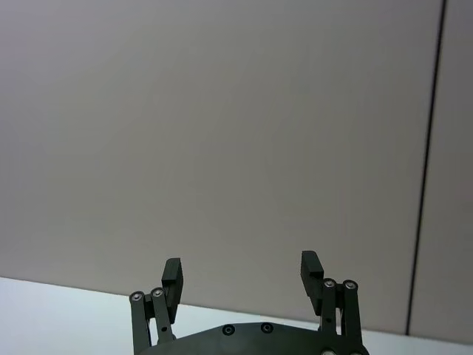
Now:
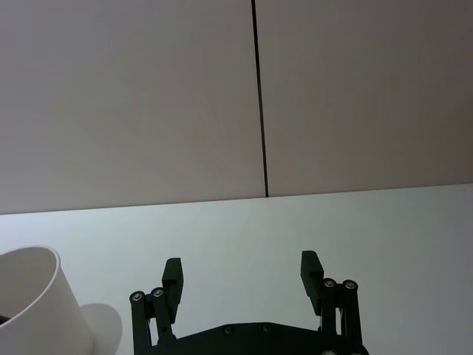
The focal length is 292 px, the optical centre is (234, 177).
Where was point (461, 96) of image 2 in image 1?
out of view
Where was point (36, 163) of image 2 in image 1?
[165, 257]
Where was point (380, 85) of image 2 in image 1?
out of view
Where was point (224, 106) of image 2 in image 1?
[386, 238]
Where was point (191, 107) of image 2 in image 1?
[345, 233]
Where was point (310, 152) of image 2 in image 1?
out of view
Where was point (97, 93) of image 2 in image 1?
[247, 204]
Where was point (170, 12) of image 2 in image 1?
[347, 140]
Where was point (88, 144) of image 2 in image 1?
[221, 249]
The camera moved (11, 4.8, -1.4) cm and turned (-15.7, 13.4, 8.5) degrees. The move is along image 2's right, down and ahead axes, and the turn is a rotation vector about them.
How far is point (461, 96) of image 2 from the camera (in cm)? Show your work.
Match in image 1: out of view, so can't triangulate
Estimated depth ≈ 36.7 cm
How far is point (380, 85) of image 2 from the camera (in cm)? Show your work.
Match in image 1: out of view, so can't triangulate
Estimated depth ≈ 36.5 cm
